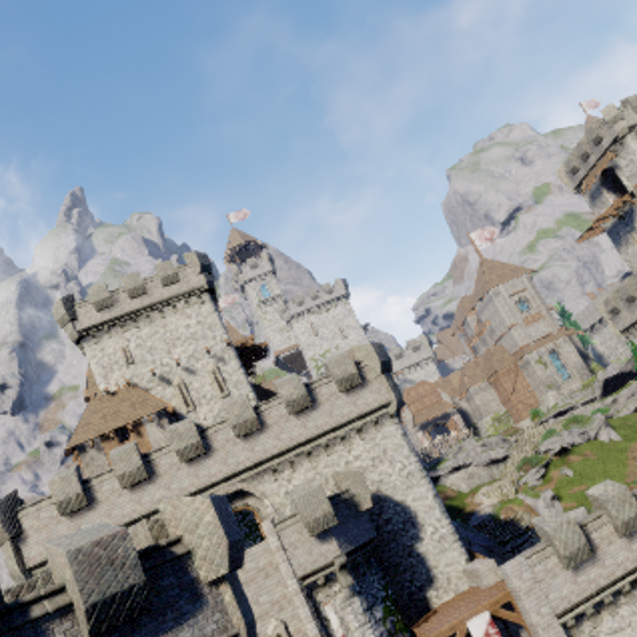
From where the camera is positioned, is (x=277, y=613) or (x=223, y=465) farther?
(x=223, y=465)

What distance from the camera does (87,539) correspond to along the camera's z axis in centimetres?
1373

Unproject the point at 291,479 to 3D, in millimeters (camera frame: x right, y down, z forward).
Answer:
(-1384, 8550, 33390)

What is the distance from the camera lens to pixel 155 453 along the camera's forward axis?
33.1 meters

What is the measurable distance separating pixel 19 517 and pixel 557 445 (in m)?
48.6

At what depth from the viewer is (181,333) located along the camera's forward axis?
4873 centimetres

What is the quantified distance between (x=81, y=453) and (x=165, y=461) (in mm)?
12843

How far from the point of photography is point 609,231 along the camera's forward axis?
6610 centimetres

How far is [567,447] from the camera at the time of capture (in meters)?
61.7

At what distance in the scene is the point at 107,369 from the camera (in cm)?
4728

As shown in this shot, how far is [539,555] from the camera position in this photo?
26.5 meters

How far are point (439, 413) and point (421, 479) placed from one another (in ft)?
142

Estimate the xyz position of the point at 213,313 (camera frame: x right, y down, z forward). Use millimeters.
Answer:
(-7954, -181, 49504)

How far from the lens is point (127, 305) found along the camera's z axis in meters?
48.7

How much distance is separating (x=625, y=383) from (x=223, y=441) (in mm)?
53072

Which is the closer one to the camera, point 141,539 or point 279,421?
point 141,539

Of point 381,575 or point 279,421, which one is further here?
point 279,421

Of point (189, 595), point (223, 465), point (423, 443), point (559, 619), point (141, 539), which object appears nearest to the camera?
point (189, 595)

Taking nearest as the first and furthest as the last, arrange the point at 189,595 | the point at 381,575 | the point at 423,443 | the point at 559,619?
the point at 189,595, the point at 559,619, the point at 381,575, the point at 423,443

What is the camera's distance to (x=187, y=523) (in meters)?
15.2

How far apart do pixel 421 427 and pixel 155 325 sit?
38948 mm

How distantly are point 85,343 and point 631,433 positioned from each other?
169 feet

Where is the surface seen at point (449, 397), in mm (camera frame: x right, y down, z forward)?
(16156, 10013, 77626)
